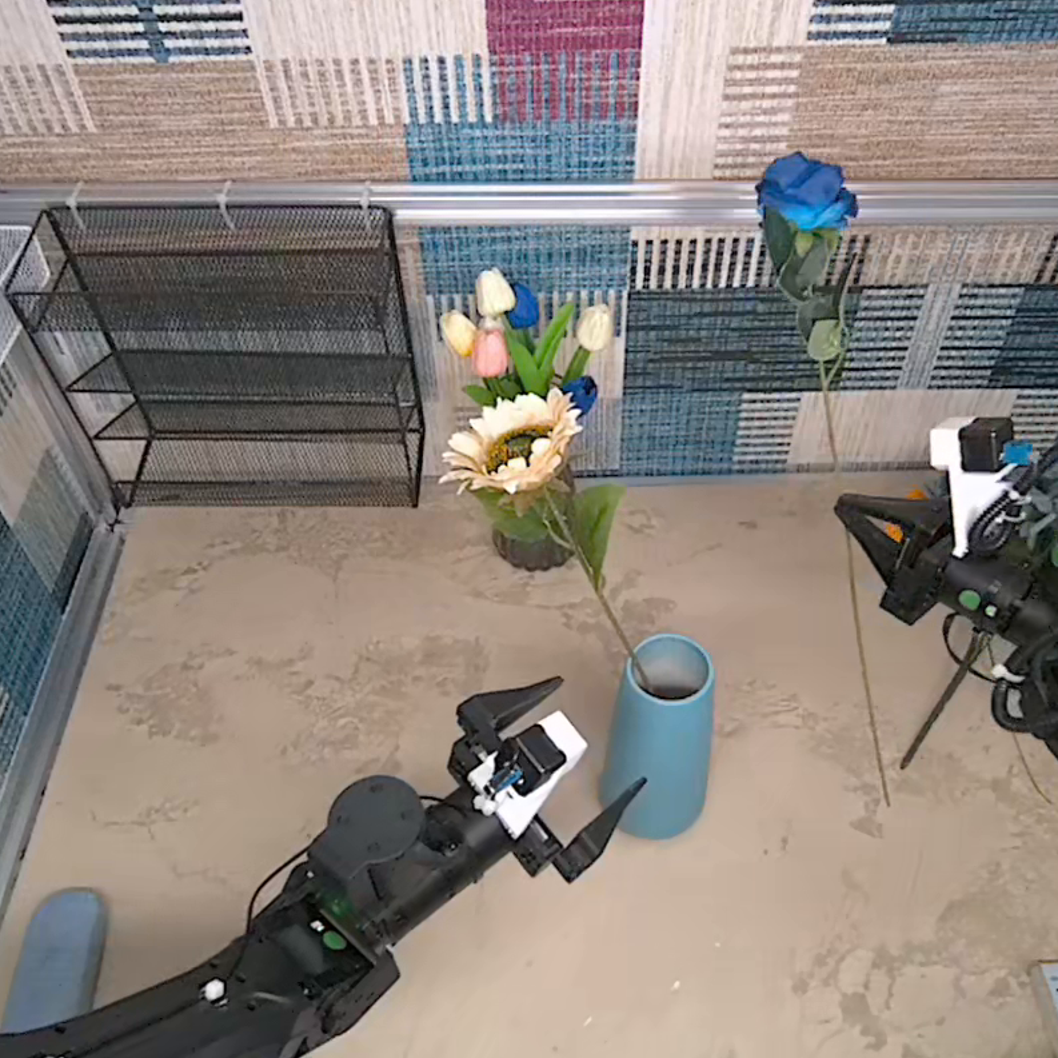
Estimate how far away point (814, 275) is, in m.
0.731
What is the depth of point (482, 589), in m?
1.137
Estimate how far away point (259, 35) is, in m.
0.860
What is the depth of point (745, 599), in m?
1.143
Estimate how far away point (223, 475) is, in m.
1.247
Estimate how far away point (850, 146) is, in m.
0.964
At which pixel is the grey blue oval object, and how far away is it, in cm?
(60, 959), 84.0 cm
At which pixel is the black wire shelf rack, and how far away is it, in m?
(207, 355), 1.130 m
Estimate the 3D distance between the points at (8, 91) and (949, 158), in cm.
86.6
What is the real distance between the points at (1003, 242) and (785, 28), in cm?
34.6
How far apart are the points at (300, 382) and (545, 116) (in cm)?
41.3
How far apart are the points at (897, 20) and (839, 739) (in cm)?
65.8
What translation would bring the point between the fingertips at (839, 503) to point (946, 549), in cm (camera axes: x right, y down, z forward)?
5.0, 3.8, -8.8
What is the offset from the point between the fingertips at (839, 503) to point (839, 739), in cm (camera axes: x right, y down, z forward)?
6.3, 22.0, 22.5
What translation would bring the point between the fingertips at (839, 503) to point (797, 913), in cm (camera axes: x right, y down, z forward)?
-0.5, 36.0, 11.7
